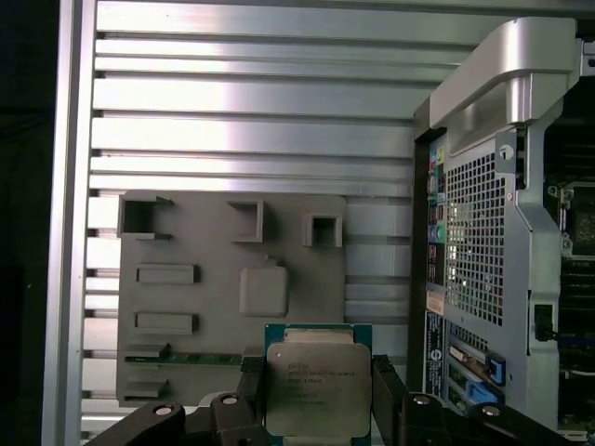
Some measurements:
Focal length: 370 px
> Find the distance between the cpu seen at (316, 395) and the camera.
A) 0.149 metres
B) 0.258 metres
A)
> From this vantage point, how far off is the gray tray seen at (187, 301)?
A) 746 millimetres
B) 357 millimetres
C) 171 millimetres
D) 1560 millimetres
B)
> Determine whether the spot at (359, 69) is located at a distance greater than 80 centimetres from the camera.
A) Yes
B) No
B)
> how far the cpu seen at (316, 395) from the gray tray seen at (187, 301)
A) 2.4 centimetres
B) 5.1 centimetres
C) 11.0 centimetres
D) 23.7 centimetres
D)
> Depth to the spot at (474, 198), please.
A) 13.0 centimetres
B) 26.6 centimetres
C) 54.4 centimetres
B)
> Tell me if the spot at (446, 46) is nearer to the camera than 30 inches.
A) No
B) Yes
B)
